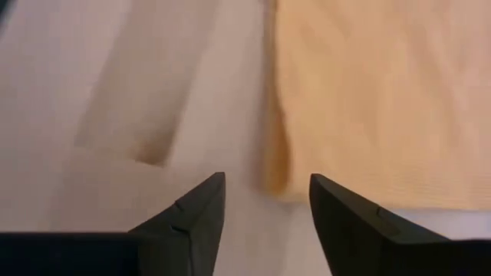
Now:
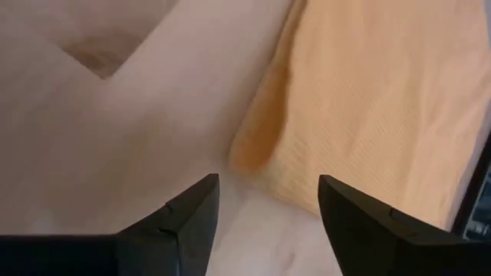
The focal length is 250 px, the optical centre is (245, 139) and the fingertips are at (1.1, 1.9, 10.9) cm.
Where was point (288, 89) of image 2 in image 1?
[285, 123]
